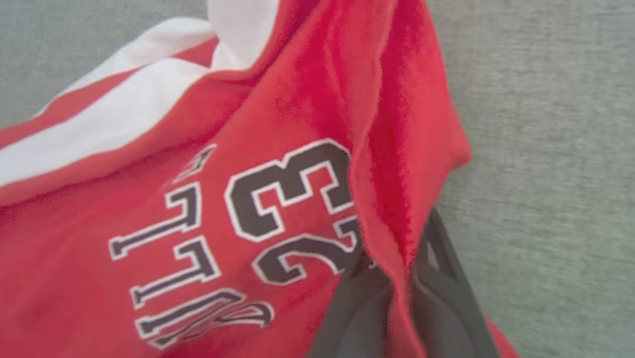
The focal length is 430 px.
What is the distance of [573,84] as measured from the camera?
0.359 feet

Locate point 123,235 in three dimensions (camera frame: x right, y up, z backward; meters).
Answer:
(-0.047, -0.014, -0.114)

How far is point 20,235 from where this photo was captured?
0.146 metres

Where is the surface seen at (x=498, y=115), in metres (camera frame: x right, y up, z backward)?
(0.052, 0.018, -0.116)

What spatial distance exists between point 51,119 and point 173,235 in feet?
0.247

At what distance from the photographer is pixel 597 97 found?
0.106 m

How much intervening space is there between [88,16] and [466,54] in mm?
158

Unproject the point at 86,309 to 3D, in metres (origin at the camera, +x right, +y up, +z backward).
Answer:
(-0.058, -0.033, -0.120)

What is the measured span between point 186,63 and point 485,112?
0.088 m

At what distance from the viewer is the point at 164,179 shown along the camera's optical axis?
131 millimetres

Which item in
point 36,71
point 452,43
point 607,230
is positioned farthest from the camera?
point 36,71

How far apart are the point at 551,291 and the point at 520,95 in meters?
0.054

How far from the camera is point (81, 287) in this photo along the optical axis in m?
0.121

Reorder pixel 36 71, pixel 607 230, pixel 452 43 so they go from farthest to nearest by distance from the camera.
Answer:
1. pixel 36 71
2. pixel 452 43
3. pixel 607 230

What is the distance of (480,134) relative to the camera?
0.118 metres

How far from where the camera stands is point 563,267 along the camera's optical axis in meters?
0.103

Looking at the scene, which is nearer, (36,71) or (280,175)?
(280,175)

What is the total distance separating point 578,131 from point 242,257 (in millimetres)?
92

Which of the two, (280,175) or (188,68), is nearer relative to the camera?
(280,175)

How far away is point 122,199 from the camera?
134 mm

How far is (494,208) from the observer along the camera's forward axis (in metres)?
0.112

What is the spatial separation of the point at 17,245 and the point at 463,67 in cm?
14.4

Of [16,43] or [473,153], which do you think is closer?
[473,153]
